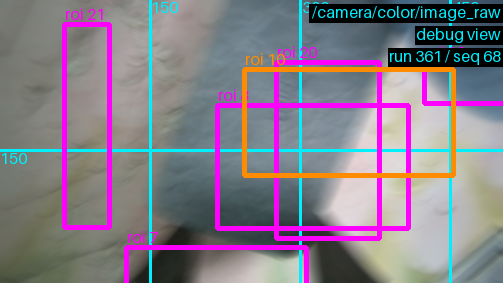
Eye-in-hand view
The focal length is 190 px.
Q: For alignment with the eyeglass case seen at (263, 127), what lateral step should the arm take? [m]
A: 0.004 m right
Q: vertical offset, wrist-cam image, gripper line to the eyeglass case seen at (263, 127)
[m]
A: 0.055 m up
